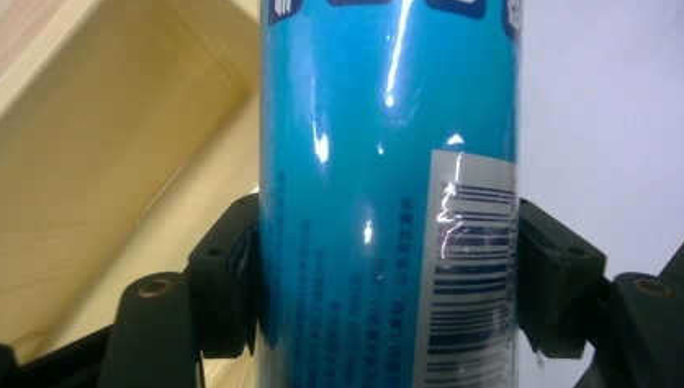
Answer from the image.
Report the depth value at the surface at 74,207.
20.3 cm
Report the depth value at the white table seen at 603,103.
30.7 cm
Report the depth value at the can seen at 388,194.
6.2 cm
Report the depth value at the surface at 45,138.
15.7 cm
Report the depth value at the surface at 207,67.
22.0 cm
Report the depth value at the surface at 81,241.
23.0 cm
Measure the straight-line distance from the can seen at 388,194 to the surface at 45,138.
17.1 cm
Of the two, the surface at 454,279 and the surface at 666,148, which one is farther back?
the surface at 666,148
